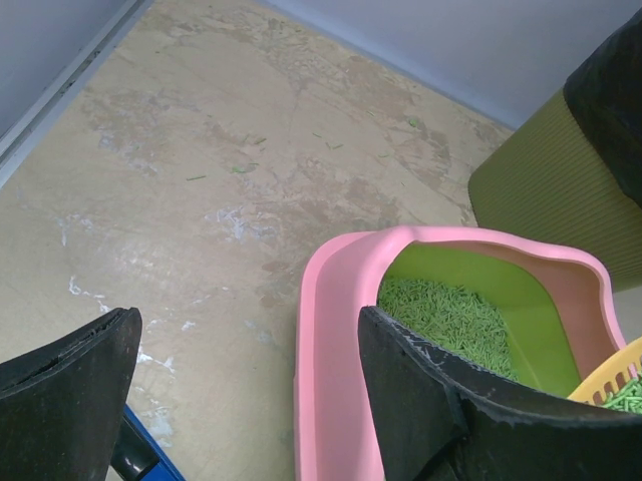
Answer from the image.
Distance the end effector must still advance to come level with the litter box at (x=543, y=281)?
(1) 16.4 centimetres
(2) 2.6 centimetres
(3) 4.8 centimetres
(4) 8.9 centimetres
1
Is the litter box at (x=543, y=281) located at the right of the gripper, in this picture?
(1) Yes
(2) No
1
